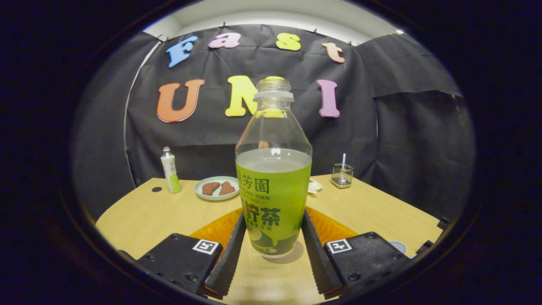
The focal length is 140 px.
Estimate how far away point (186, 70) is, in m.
0.519
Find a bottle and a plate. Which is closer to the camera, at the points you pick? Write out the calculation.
Bottle: at (273, 148), depth ≈ 9.5 cm
Plate: at (221, 179), depth ≈ 58.2 cm
Depths: 9.5 < 58.2
Closer to the camera: bottle
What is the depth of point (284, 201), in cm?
9.5
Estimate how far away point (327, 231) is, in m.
0.091
